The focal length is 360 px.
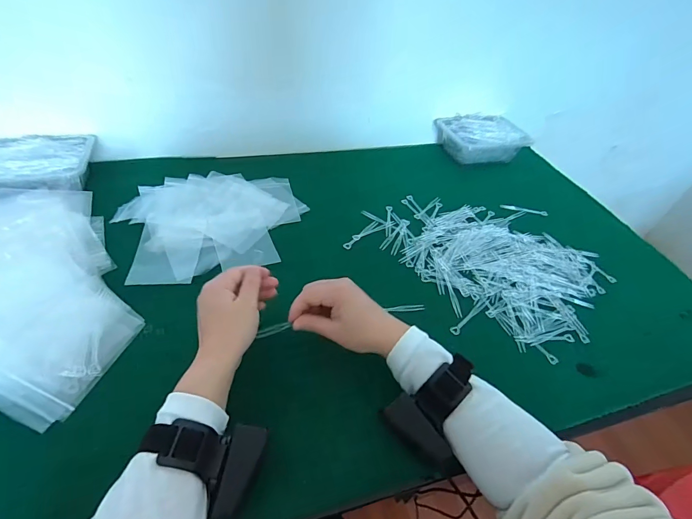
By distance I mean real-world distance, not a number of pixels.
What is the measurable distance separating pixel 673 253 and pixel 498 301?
1467 millimetres

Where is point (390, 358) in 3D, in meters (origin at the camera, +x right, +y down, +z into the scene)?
(0.046, 0.103, 0.375)

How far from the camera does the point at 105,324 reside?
407 millimetres

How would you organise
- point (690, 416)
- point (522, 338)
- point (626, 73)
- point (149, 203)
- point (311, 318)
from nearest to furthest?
point (311, 318)
point (522, 338)
point (149, 203)
point (690, 416)
point (626, 73)

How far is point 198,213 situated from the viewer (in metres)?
0.550

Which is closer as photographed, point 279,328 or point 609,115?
point 279,328

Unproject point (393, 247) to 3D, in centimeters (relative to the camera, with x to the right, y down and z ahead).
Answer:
(7.4, -1.9, 56.5)

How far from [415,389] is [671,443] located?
1249 millimetres

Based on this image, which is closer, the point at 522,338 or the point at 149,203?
the point at 522,338

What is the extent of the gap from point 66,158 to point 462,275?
0.627 meters

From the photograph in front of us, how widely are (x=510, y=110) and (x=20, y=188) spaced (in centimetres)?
189.3

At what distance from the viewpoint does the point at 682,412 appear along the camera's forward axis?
114.6 centimetres

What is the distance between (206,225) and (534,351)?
1.583 feet

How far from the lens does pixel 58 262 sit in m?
0.411

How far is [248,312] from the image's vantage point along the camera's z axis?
0.369 m

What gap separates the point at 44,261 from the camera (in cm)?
40.5

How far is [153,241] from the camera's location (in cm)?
50.7

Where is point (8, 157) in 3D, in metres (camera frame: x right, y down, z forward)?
(-0.501, -0.151, 0.535)

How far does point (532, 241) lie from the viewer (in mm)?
595

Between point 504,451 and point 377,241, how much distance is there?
33.4 cm

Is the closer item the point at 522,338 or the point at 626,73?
the point at 522,338

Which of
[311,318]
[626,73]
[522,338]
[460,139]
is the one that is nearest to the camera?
[311,318]

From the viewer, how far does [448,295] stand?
1.660 feet
